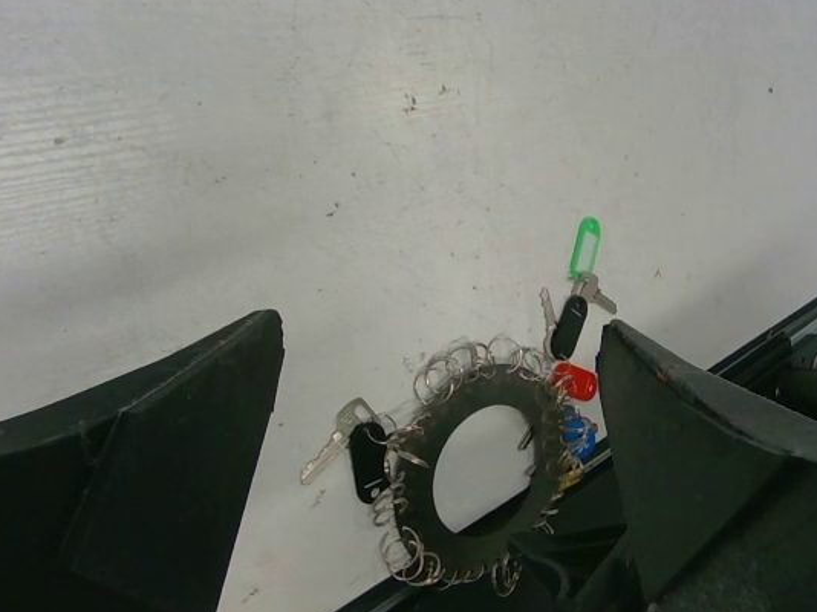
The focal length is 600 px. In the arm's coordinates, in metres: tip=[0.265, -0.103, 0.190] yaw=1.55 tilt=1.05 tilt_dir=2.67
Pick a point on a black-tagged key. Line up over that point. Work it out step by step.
Black-tagged key: at (366, 442)
Spot straight below the gripper: (230, 297)
Gap right in the image ≈ 0.076 m
Gap up in the image ≈ -0.084 m
Image right, in the arm's axes = (cos(yaw), sin(yaw)) = (cos(1.55), sin(1.55)) = (0.021, 1.000)
Image up, in the arm's axes = (-sin(yaw), cos(yaw)) = (-1.000, 0.021)
Move = gap right · image right + gap up · image up = 0.076 · (0.021, 1.000) + (-0.084) · (-1.000, 0.021) = (0.086, 0.074) m
Target = tip + move = (0.265, -0.103) + (0.086, 0.074) = (0.351, -0.029) m
Distance to move = √(0.086² + 0.074²) = 0.113 m
Lined up before moving (within 0.02 m)? 0.113 ≥ 0.02, so no
